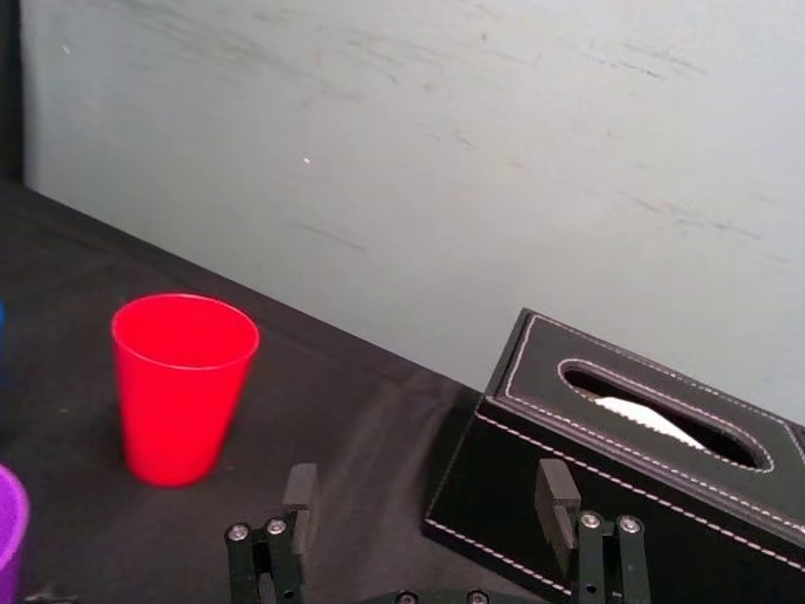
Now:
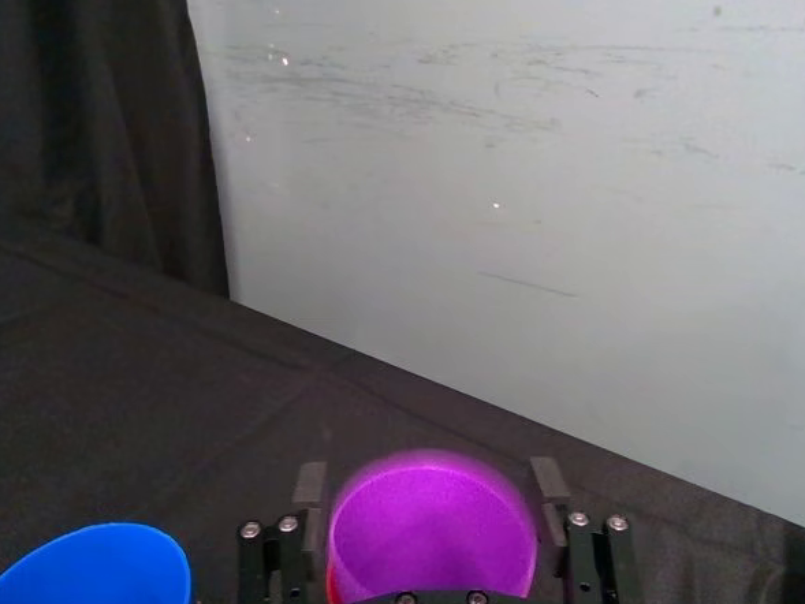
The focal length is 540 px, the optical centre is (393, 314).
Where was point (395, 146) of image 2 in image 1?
[222, 89]
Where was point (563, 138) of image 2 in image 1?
[367, 112]
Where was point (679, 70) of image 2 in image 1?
[456, 75]
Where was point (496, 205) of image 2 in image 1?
[307, 160]
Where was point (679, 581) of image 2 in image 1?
[384, 409]
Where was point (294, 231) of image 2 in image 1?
[107, 155]
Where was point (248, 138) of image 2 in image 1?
[66, 48]
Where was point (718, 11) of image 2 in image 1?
[484, 37]
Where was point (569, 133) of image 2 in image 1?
[372, 108]
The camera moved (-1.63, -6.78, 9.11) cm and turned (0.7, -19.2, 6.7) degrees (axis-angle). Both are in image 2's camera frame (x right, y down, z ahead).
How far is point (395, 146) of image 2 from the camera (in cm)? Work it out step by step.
In image 1: (222, 89)
Lens distortion: small
Corrected for the turn = (222, 89) rotated by (-0.7, 19.2, -6.7) degrees = (385, 118)
Shift in y = 118 - 146 = -28 px
Pixels from centre = 118 - 314 = -196 px
Depth = (focal length · move down - pixels from centre · move ahead) / shift = (540 · (-6.78) - (-196) · 9.11) / (-28) = (-3661.2 - (-1785.56)) / (-28) = -1875.64 / (-28) = 67.0 cm
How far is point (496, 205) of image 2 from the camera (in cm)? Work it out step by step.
In image 1: (307, 160)
Lens distortion: small
Corrected for the turn = (307, 160) rotated by (-0.7, 19.2, -6.7) degrees = (472, 168)
Shift in y = 168 - 205 = -37 px
Pixels from centre = 168 - 314 = -146 px
Depth = (focal length · move down - pixels from centre · move ahead) / shift = (540 · (-6.78) - (-146) · 9.11) / (-37) = (-3661.2 - (-1330.06)) / (-37) = -2331.14 / (-37) = 63.0 cm
